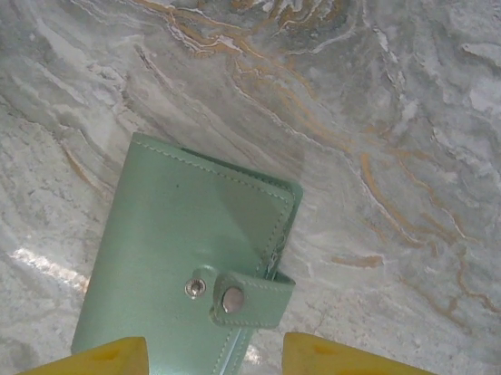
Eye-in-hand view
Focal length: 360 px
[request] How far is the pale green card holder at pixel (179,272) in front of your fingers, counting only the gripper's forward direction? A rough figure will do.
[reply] 0.06m.
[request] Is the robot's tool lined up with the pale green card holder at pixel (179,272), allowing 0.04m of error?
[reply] Yes.
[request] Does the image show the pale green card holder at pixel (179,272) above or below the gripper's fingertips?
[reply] Above.
